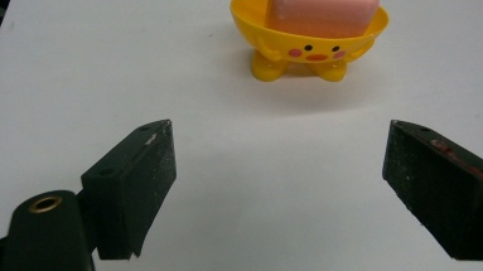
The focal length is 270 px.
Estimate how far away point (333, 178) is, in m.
0.19
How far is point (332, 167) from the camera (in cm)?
19.9
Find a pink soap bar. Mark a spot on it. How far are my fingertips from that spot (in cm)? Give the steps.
Where the fingertips would meet: at (276, 138), depth: about 11.4 cm
Pink soap bar: at (320, 8), depth: about 19.1 cm
Forward = object depth - fingertip depth = 19.1 - 11.4 = 7.7 cm
Right of the fingertips: about 3.7 cm
Down from the fingertips: about -8.6 cm
Total distance = sqrt(forward^2 + right^2 + down^2) = sqrt(7.7^2 + 3.7^2 + (-8.6)^2) = 12.1 cm
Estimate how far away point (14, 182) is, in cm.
16.6
